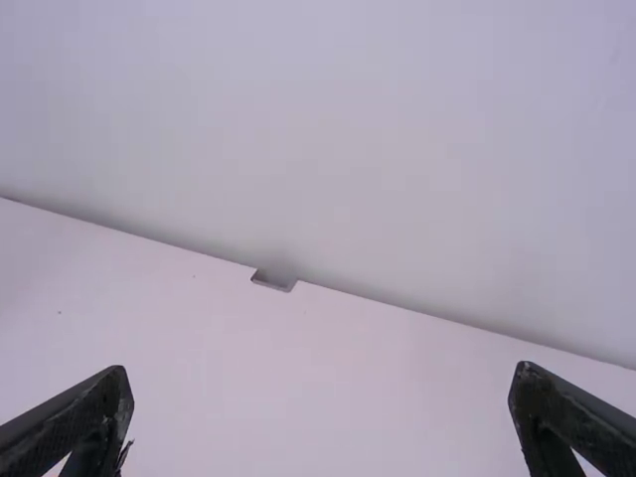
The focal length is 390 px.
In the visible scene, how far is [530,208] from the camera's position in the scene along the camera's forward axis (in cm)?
43.9

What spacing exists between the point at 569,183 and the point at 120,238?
0.646 meters

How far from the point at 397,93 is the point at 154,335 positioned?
15.96 inches

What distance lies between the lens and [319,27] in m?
0.413

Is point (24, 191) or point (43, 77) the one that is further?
point (24, 191)

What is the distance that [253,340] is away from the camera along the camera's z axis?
48.6 centimetres

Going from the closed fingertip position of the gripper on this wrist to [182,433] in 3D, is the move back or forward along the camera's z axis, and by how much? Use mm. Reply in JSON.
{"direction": "forward", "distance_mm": 289}

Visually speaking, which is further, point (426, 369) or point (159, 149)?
point (159, 149)

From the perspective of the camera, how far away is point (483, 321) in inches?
21.33

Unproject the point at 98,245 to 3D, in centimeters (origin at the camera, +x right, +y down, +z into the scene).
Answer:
(-35.7, 0.5, 62.7)

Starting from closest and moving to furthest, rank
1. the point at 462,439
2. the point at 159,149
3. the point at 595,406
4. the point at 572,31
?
the point at 595,406 < the point at 572,31 < the point at 462,439 < the point at 159,149

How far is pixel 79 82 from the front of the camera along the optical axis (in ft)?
1.828

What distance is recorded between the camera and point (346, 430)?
0.396 m

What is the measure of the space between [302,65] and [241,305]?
0.314m

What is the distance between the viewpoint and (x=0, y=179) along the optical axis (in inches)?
29.20

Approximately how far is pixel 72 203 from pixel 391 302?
0.596 metres

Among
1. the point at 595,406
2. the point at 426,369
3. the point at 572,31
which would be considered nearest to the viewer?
the point at 595,406

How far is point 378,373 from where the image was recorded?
1.493 ft

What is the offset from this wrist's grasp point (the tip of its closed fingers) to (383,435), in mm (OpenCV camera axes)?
(64, 160, 298)

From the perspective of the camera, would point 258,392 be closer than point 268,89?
Yes

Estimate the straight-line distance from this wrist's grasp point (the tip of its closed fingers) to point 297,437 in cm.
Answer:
33.4

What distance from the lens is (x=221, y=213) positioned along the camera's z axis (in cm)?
59.9

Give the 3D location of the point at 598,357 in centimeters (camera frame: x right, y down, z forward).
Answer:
(37.0, 15.1, 51.0)

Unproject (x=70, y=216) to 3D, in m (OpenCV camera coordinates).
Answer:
(-0.471, -0.051, 0.730)

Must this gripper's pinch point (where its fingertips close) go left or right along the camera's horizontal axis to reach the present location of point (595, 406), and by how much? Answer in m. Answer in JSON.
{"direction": "right", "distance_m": 0.049}

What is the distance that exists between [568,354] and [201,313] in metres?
0.480

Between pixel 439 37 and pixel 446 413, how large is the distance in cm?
38.9
